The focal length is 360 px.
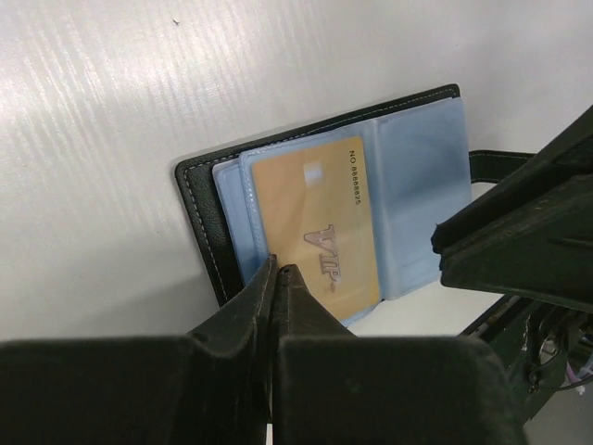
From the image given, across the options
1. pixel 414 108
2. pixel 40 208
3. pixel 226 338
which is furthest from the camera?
pixel 414 108

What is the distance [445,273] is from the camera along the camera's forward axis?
12.5 centimetres

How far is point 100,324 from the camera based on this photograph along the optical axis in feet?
0.42

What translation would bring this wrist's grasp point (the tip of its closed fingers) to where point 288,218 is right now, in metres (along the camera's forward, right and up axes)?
(0.001, 0.002, 0.022)

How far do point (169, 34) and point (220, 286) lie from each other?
0.308 ft

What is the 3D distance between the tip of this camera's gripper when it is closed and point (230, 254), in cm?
2.3

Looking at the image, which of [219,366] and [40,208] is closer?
[219,366]

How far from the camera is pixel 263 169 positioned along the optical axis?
5.55 inches

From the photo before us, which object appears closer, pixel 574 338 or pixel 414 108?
pixel 414 108

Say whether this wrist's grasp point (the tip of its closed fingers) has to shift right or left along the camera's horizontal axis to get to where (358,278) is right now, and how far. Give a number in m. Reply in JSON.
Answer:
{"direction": "right", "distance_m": 0.035}

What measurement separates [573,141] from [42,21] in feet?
0.56

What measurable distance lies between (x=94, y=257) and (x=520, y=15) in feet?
0.89

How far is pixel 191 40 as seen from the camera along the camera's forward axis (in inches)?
5.03

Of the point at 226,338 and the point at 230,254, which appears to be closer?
the point at 226,338

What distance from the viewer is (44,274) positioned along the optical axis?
0.386 ft

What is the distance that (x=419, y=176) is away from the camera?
0.19 m

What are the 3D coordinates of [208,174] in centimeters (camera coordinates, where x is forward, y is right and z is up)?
(13.8, -3.4, 2.0)

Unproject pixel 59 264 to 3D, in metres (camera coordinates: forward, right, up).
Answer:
(0.119, -0.080, -0.013)

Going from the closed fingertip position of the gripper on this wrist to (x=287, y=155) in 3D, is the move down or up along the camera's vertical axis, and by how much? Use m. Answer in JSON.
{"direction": "up", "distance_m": 0.047}

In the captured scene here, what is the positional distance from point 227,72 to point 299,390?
0.13 m

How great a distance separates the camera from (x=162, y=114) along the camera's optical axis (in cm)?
12.7

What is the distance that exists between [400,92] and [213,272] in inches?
5.02

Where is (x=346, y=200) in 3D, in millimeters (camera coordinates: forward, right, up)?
(163, 21, 12)

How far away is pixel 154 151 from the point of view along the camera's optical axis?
0.13 meters

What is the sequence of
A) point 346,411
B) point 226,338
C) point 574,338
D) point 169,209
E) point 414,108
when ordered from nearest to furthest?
1. point 346,411
2. point 226,338
3. point 169,209
4. point 414,108
5. point 574,338

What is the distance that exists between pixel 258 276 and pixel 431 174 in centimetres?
11.4

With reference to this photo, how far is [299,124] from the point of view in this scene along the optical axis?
0.16 m
